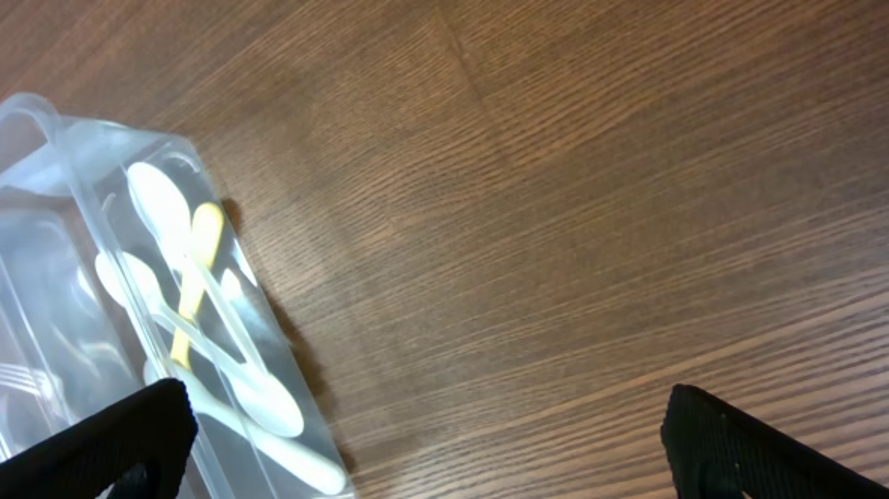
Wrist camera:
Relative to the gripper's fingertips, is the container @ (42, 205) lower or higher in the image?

higher

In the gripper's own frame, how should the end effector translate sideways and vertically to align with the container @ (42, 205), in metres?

left by 0.286 m / down by 0.062 m

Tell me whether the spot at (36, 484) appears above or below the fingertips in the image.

below

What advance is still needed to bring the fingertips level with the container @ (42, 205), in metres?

about 0.258 m

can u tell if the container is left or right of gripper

left

